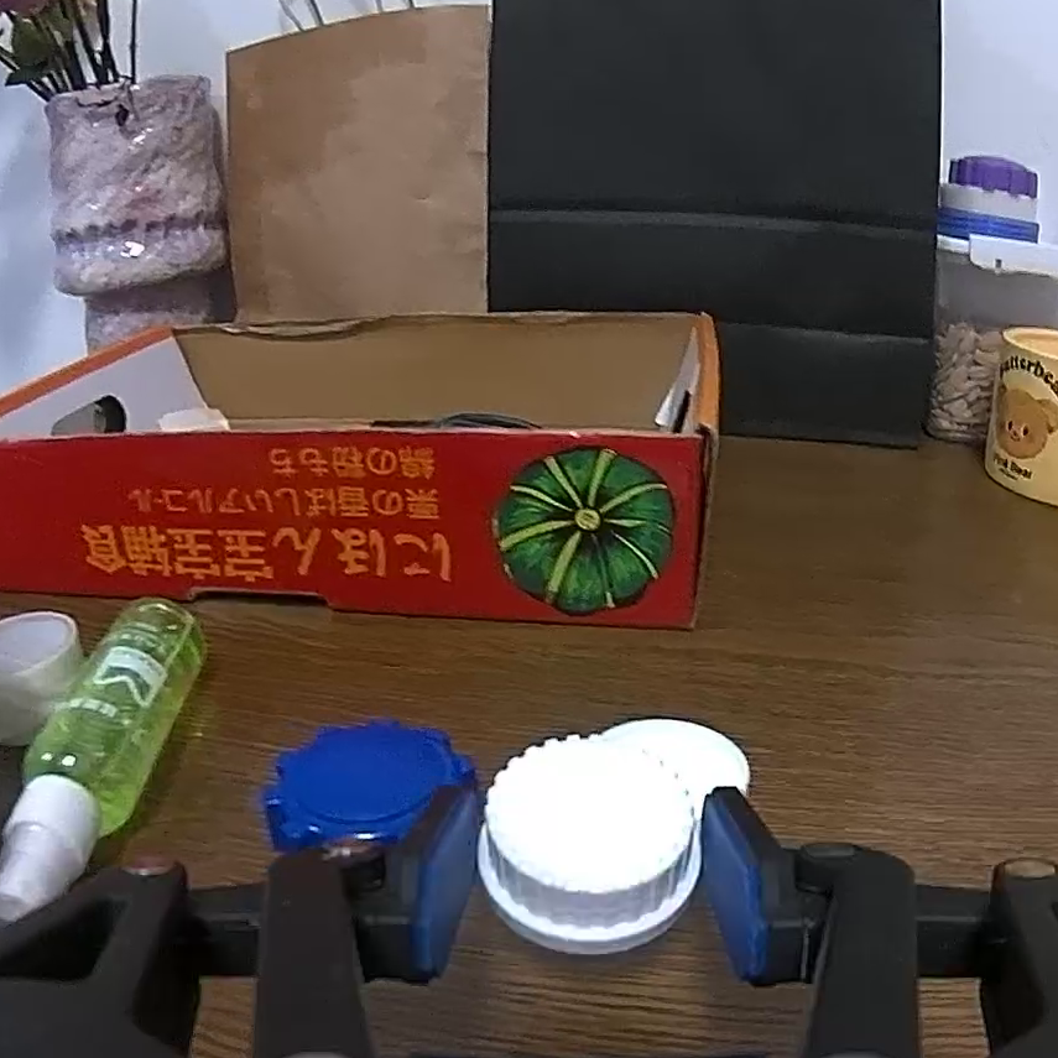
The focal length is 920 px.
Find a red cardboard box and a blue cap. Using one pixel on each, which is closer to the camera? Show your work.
Red cardboard box: pixel (337, 486), depth ≈ 30.2 cm
Blue cap: pixel (356, 782), depth ≈ 21.5 cm
Depths: 21.5 < 30.2
Closer to the camera: blue cap
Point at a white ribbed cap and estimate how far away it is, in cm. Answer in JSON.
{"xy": [590, 833], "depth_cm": 13.9}
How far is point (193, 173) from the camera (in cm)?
54.9
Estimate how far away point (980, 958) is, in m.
0.089
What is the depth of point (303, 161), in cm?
55.0
